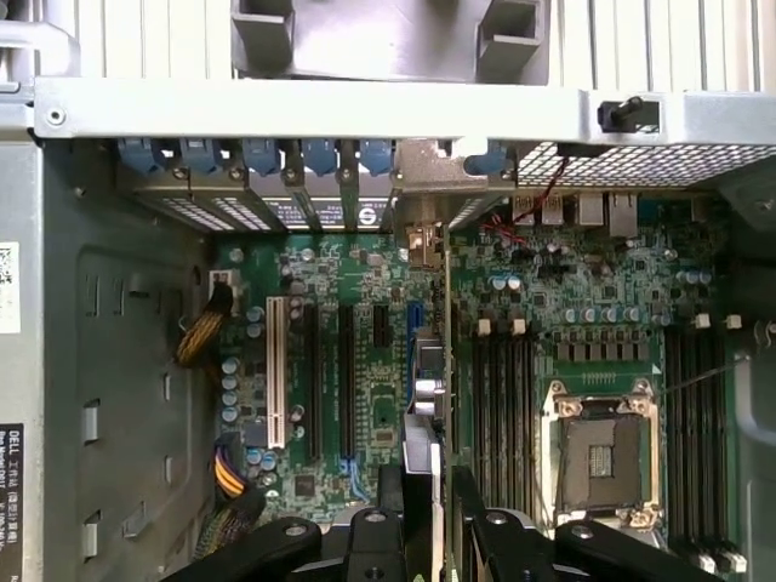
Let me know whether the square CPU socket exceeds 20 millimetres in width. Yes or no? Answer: Yes.
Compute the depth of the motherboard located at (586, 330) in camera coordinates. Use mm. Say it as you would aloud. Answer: Two hundred ninety-seven millimetres.
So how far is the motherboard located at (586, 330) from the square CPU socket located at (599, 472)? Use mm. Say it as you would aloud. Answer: Eighty-nine millimetres.
